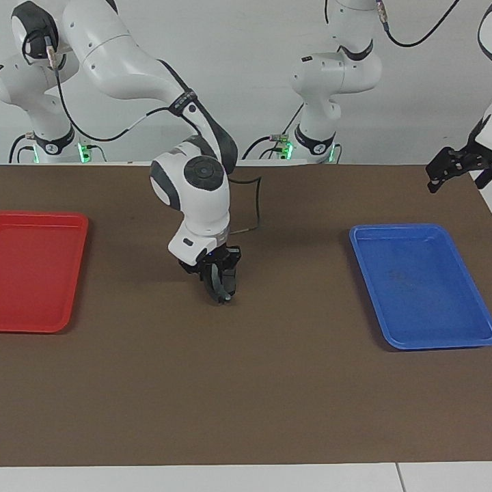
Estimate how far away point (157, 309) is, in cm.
96.9
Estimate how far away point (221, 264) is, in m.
0.929
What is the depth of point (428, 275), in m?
1.034
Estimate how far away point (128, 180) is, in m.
1.210
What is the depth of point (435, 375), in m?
0.892
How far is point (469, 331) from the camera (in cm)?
95.2
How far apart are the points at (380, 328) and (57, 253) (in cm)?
78.1
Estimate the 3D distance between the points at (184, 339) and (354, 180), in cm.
69.5
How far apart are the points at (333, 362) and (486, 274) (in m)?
0.491
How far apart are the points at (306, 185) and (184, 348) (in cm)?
60.4
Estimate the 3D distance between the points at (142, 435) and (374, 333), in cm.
54.9
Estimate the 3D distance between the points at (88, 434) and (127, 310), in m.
0.272
